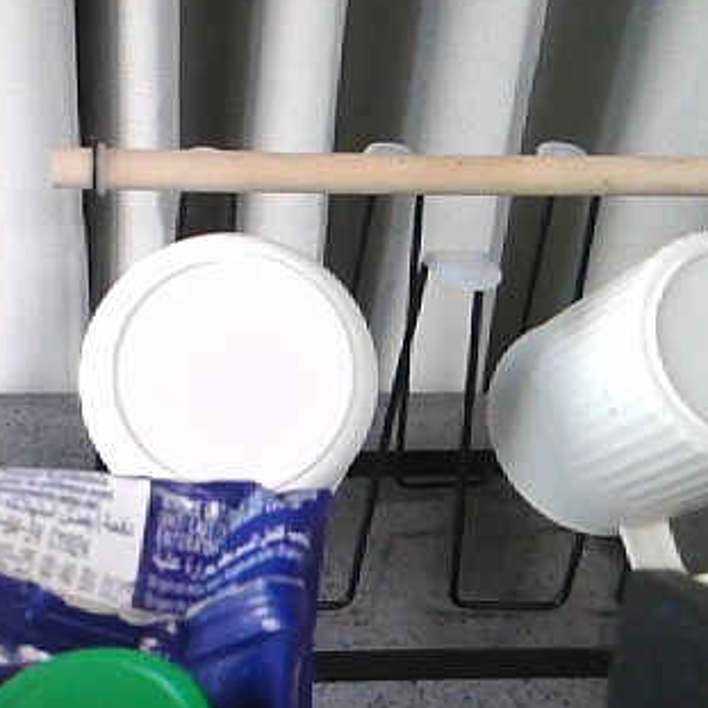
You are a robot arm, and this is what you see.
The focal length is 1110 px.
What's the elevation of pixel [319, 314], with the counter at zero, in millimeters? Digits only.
154

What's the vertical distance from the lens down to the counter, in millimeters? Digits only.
300

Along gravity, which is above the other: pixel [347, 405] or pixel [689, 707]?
pixel [689, 707]

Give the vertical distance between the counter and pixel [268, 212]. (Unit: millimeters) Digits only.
124

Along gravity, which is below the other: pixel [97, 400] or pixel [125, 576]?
pixel [97, 400]

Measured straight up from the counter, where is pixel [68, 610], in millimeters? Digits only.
192

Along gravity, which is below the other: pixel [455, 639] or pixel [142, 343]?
pixel [455, 639]

